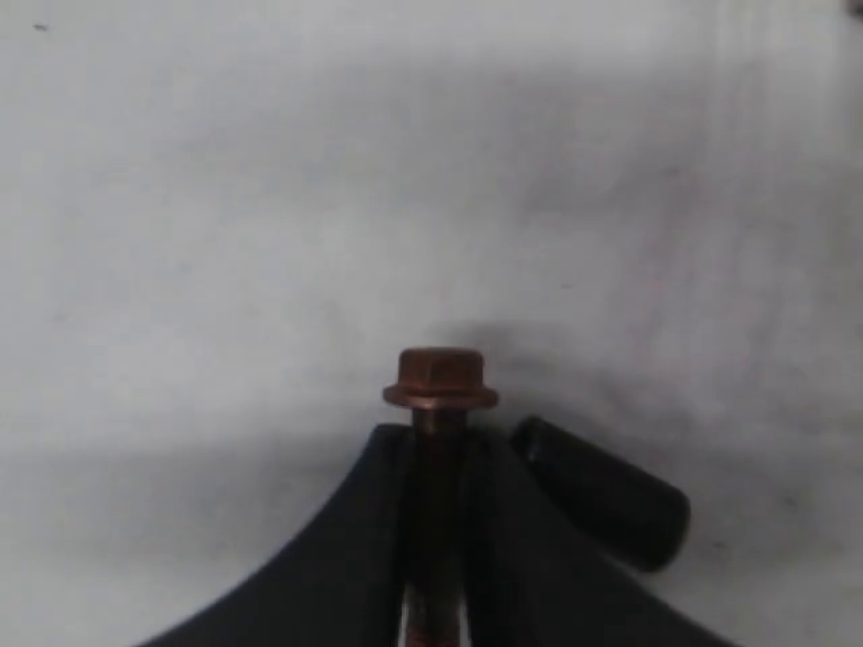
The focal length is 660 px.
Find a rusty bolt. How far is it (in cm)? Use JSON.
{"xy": [438, 378], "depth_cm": 10.9}
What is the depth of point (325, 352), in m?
0.13
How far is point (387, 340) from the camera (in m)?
0.13
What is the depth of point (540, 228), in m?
0.13
